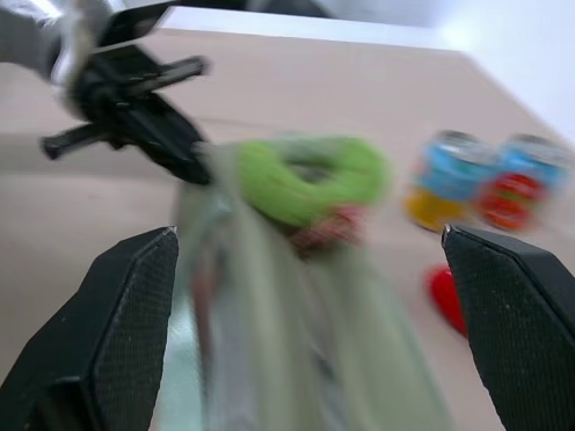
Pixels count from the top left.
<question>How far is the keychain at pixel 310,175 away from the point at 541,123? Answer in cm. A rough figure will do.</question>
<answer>61 centimeters.</answer>
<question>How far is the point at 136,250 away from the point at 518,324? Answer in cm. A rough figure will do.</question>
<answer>7 centimeters.</answer>
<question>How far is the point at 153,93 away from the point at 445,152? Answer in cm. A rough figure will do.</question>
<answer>26 centimeters.</answer>
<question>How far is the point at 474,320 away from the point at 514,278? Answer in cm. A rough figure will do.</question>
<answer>2 centimeters.</answer>
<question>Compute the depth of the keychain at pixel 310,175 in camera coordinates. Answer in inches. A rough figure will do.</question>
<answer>9 inches.</answer>
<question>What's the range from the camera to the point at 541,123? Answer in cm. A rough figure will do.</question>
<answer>70 centimeters.</answer>
